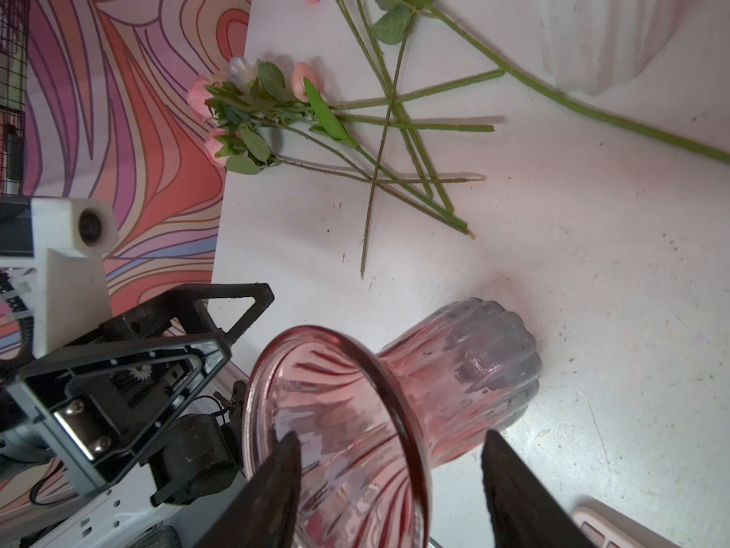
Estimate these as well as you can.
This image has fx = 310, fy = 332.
1. is the gripper right of the white vase at 602,37
True or false?
false
2. How far must the end effector move forward until its tips are level with the pink flower at 301,71 in centimetres?
41.6 centimeters
3. Determine the axial distance between the fingertips and the white vase at 602,37. Report lengths in centimetres.
16.4 centimeters
4. Up or down, going by the wrist camera, to point the end effector at the pink flower at 301,71?
up
5. From the wrist camera's point of view, how high or low is the white vase at 602,37 relative to the gripper's aim in centimetres?
12.4 centimeters up
6. Need the left-right offset of the pink flower at 301,71 wrt the fingertips. Report lengths in centimetres.
10.6 centimeters left
